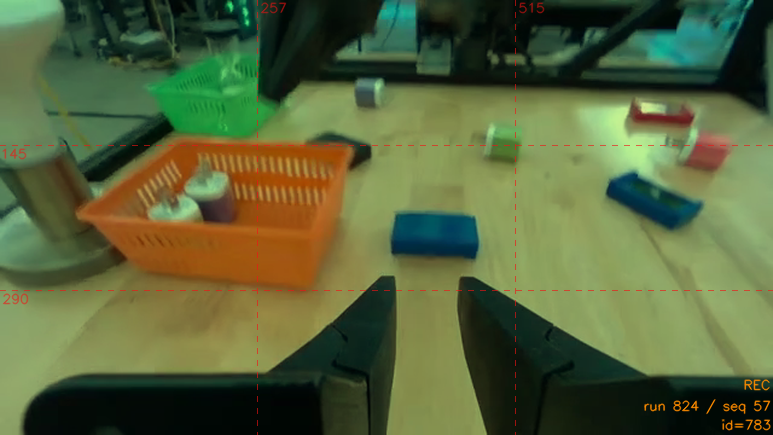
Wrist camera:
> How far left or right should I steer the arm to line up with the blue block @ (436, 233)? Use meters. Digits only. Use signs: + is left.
-0.023
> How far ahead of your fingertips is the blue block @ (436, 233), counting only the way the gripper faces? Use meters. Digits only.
0.165
